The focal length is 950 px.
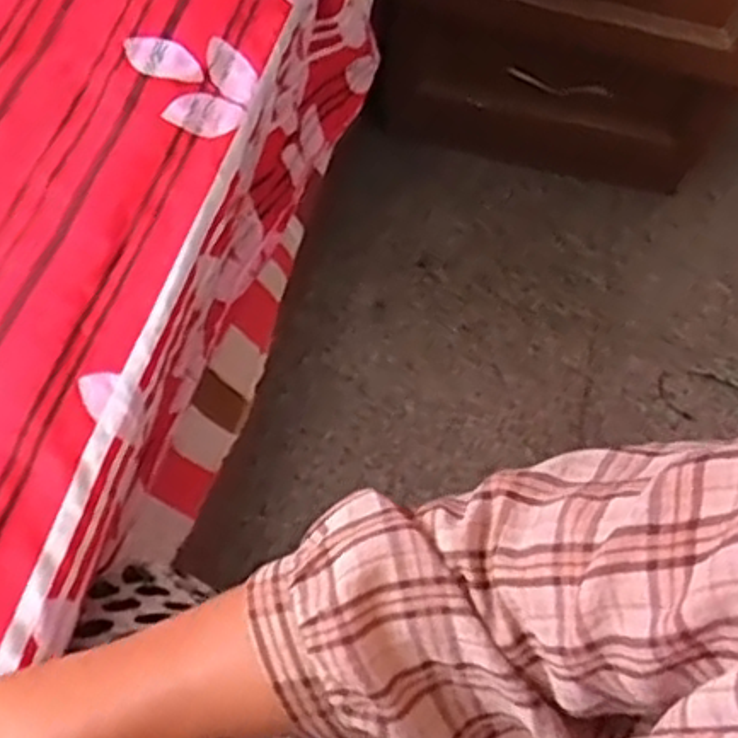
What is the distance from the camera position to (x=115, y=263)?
1.963ft

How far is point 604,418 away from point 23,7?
2.359 feet

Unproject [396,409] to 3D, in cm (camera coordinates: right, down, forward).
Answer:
(2.9, 4.5, 109.0)

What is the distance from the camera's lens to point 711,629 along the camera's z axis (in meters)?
0.301

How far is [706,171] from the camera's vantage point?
125.9 cm

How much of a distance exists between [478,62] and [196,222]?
600 millimetres

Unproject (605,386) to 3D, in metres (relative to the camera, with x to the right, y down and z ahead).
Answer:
(0.269, 0.018, 1.109)

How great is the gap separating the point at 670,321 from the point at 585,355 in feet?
0.417

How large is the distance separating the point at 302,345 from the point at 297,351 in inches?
0.42

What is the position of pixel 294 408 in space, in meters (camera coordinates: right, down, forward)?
(-0.086, 0.043, 1.078)

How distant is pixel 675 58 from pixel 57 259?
2.356 feet

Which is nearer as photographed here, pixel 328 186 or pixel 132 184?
pixel 132 184

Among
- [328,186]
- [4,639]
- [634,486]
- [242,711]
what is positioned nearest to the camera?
[634,486]

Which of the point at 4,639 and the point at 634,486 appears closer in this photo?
the point at 634,486

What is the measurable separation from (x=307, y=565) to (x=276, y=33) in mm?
453

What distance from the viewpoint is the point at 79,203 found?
61.8 cm

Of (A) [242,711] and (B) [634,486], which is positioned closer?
(B) [634,486]

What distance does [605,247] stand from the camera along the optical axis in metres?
1.223

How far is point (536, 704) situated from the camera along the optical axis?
1.255 ft

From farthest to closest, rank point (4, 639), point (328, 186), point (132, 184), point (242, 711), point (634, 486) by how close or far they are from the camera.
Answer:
point (328, 186)
point (132, 184)
point (4, 639)
point (242, 711)
point (634, 486)

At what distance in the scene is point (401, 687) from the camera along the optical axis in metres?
0.388

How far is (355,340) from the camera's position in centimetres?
113.1

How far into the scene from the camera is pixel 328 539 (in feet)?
1.340
